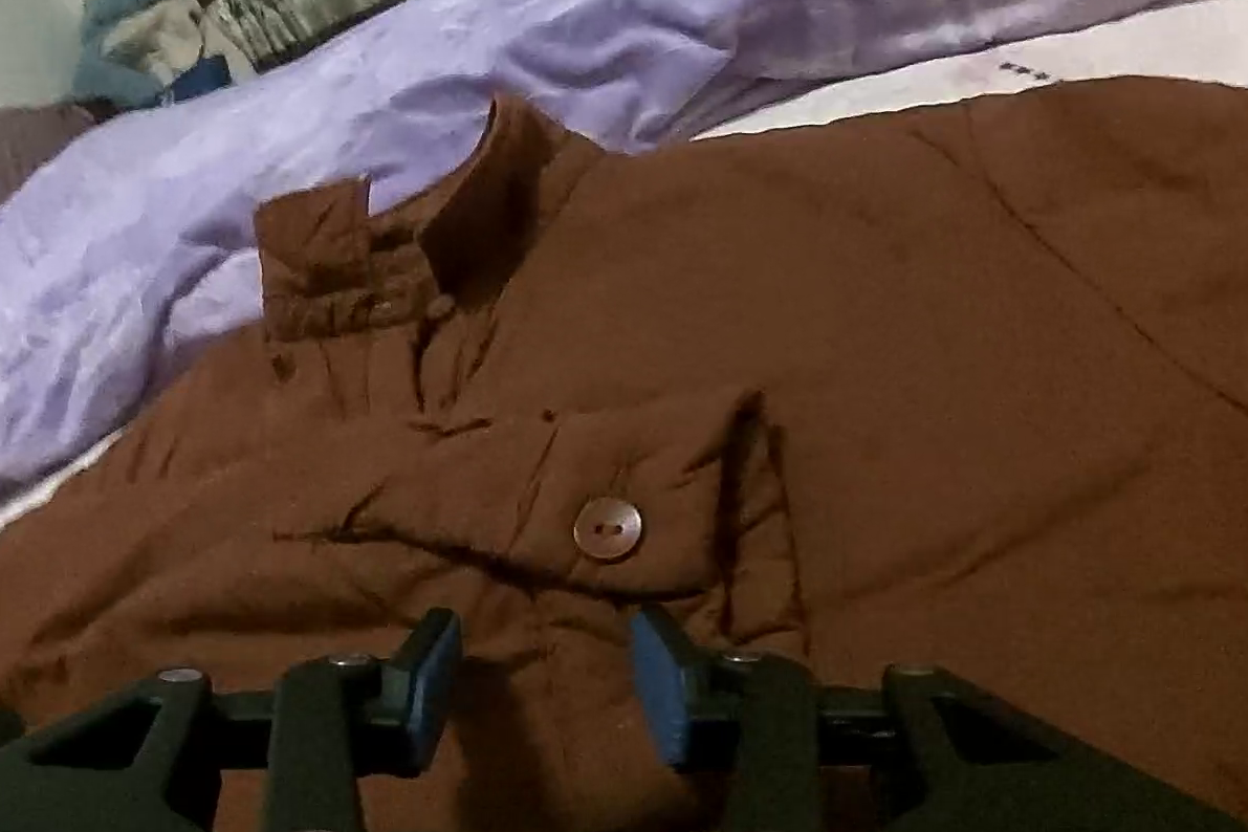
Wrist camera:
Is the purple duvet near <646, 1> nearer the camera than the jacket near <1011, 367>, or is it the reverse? The jacket is in front.
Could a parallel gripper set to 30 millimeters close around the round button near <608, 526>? yep
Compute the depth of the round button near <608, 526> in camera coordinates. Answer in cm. The camera is 17 centimeters from the round button near <608, 526>.
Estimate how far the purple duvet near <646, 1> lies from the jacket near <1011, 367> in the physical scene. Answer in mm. About 312 millimeters apart.
